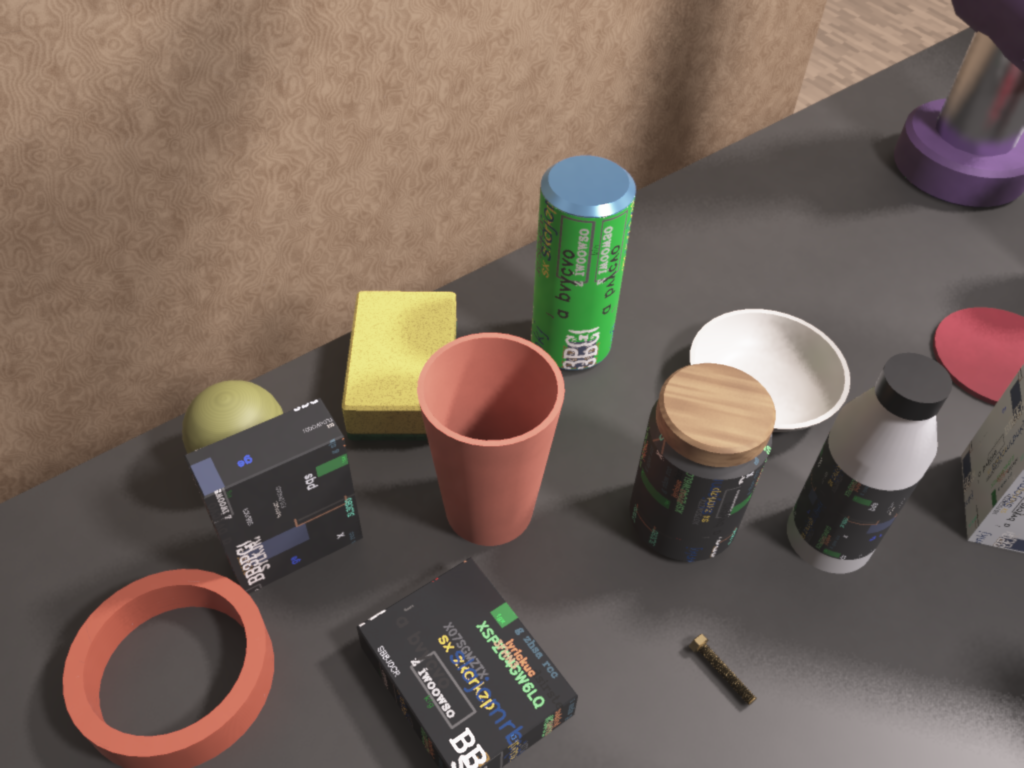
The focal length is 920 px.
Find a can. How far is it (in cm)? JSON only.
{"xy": [580, 258], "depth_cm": 52.0}
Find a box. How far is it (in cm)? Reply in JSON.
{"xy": [466, 671], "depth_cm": 44.0}
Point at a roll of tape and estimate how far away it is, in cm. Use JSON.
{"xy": [129, 617], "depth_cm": 46.8}
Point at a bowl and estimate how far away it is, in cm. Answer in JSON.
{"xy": [779, 362], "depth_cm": 60.2}
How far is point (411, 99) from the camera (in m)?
0.891
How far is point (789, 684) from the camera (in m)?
0.466
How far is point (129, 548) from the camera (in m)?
0.506
